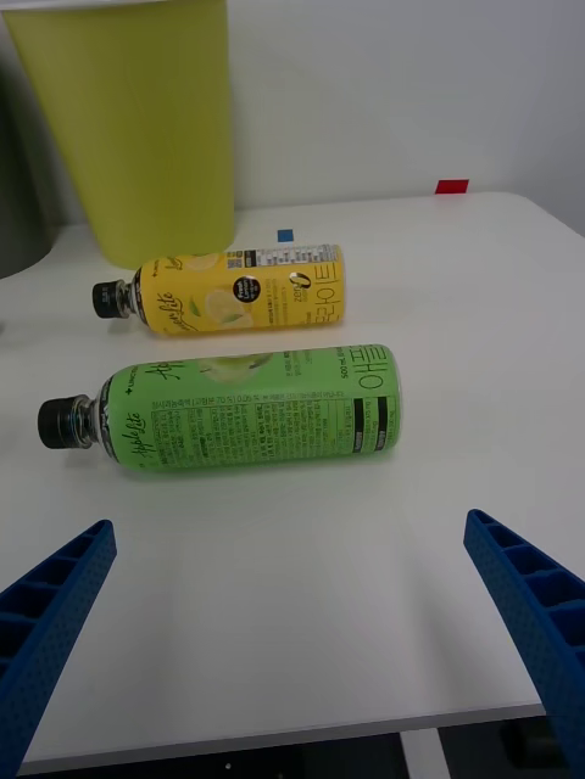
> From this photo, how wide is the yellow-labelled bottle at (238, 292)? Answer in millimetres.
60 millimetres.
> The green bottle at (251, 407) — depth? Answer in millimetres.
254 millimetres.
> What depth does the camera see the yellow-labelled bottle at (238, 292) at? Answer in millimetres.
371 millimetres.
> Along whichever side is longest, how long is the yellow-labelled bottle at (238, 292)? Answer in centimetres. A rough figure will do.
20 centimetres.
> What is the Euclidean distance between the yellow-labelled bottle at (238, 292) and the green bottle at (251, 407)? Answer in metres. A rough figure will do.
0.15 metres.
